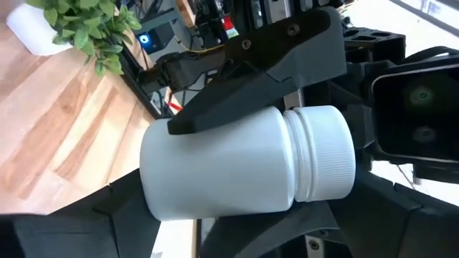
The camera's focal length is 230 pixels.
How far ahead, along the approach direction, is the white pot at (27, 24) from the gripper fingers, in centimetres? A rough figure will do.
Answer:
24 centimetres
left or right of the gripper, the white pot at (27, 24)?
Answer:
Left
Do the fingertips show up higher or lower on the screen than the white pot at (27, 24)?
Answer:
Lower
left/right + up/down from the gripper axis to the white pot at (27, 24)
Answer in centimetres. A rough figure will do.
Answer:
27 centimetres left, 8 centimetres up
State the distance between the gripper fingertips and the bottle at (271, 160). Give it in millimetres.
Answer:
41 millimetres
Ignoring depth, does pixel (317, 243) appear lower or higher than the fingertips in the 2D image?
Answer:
Lower
